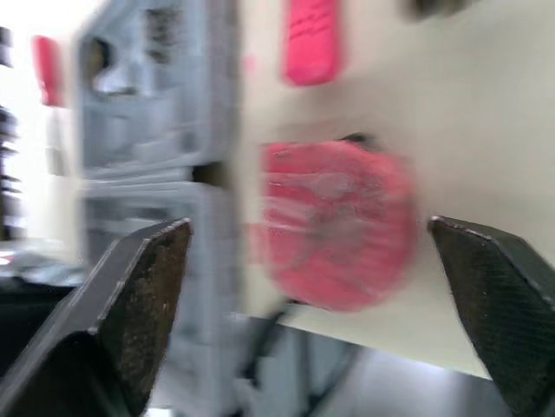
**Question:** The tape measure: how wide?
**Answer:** 0.051 m.

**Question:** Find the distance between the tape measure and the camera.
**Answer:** 0.103 m.

